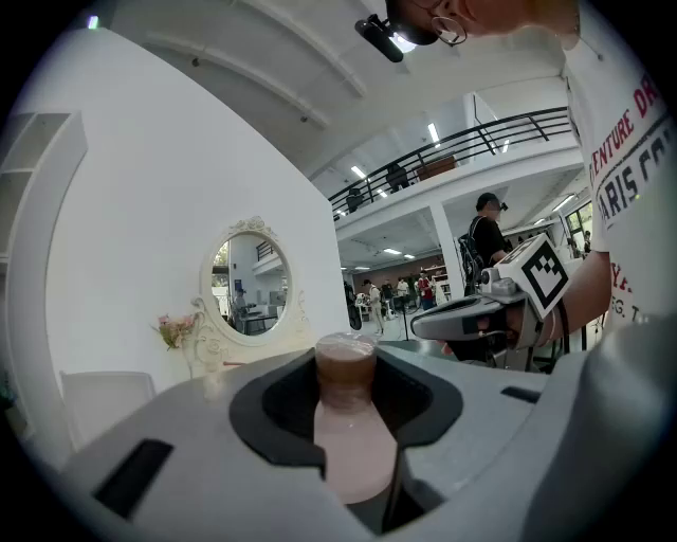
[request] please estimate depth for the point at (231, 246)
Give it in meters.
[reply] about 0.782 m
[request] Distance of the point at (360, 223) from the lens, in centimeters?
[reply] about 363.0 cm
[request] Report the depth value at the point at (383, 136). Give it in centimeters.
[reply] about 373.5 cm
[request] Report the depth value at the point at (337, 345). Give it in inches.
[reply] about 3.8 in
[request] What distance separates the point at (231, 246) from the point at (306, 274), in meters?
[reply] about 0.522 m
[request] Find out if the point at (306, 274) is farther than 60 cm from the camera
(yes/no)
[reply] yes
